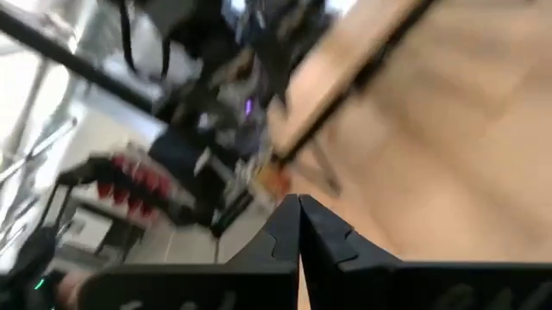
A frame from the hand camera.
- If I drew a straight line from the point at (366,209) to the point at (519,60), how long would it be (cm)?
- Around 27.5 centimetres, point to point.
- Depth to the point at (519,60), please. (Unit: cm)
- Somewhere near 34.8 centimetres.
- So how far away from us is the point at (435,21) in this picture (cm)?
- It's about 52.1 centimetres away.
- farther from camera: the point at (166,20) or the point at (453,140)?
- That would be the point at (453,140).
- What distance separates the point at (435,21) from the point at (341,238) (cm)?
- Somewhere around 60.3 centimetres.
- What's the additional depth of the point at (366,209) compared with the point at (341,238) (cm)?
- Estimated 36.3 centimetres.
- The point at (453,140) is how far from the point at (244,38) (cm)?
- The distance is about 30.1 centimetres.
